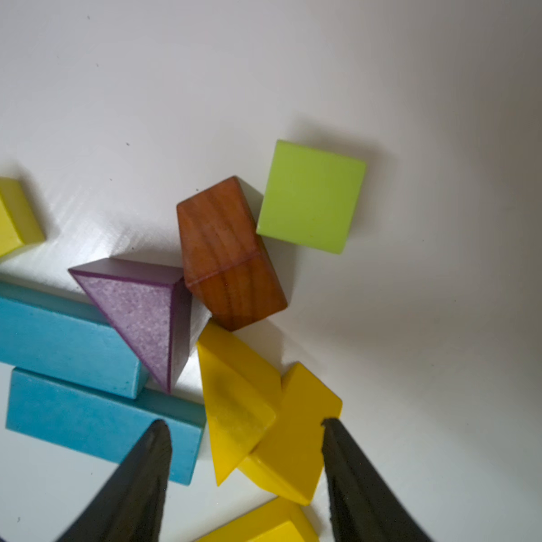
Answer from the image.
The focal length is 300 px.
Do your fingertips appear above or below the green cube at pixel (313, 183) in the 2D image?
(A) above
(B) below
B
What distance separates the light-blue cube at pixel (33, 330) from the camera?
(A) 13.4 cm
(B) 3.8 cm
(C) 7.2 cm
A
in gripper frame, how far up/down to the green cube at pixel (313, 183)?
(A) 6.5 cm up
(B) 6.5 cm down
A
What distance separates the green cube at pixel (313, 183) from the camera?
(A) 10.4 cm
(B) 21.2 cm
A
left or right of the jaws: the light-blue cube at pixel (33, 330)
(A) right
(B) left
B
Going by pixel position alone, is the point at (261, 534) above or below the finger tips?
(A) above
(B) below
B
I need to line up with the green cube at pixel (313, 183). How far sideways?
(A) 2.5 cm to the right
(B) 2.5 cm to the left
A
